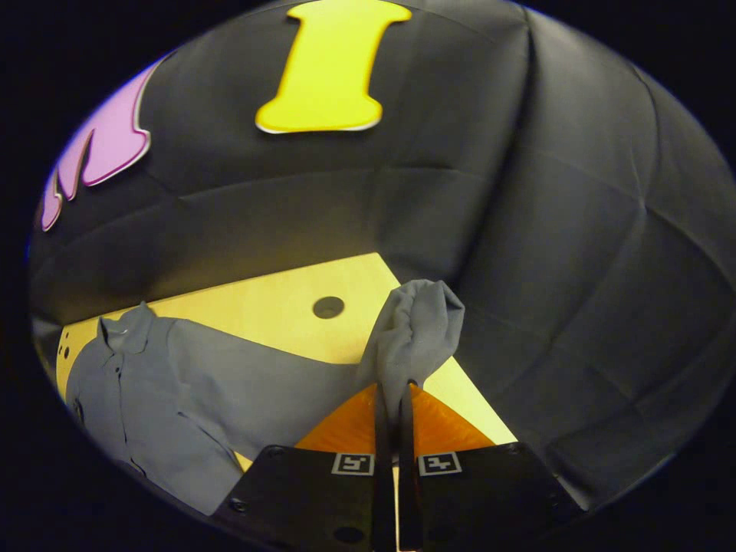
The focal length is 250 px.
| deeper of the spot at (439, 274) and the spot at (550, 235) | spot at (439, 274) |
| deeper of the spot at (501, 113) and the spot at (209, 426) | spot at (501, 113) |
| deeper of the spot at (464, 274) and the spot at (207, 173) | spot at (464, 274) |
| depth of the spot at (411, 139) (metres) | 0.395 |
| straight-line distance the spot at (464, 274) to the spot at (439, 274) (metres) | 0.064 |
